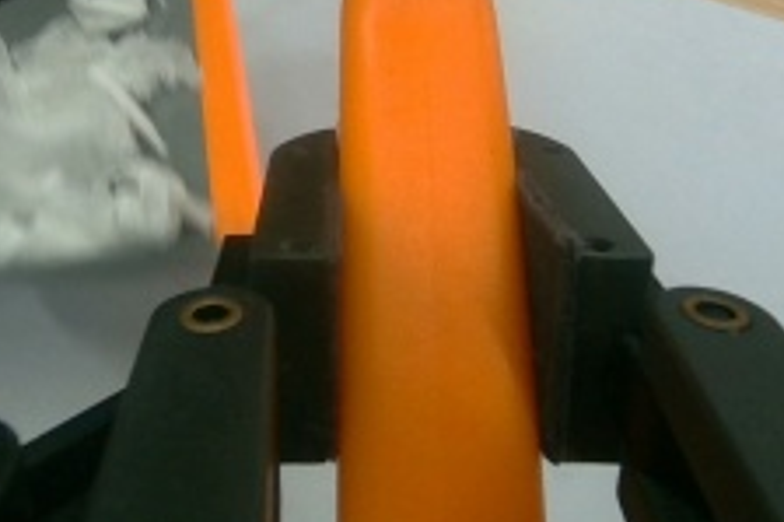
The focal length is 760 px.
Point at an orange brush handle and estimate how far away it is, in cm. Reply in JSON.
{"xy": [439, 443], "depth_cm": 7.7}
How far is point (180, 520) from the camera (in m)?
0.048
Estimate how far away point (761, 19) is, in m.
0.381
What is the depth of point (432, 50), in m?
0.098
